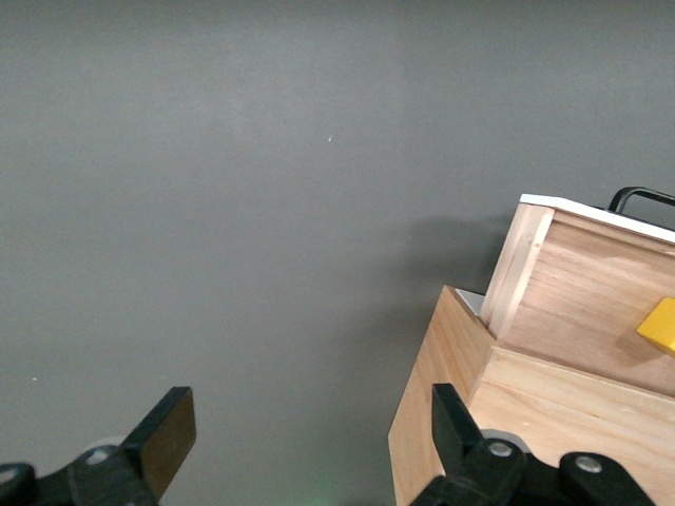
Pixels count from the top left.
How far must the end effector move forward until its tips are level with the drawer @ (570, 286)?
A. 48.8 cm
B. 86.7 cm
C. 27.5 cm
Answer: C
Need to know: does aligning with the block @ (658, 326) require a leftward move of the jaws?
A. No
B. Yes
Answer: A
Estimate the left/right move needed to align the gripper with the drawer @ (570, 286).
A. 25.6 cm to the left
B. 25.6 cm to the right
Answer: B
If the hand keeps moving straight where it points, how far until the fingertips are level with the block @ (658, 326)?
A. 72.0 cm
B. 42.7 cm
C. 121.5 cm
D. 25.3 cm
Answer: D
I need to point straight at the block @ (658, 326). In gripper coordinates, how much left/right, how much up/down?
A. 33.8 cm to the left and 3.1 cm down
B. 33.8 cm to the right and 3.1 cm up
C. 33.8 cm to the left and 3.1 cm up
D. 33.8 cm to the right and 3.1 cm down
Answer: D
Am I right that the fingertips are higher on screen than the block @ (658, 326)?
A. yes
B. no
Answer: B
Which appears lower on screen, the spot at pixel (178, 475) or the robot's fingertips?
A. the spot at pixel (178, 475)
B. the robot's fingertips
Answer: A
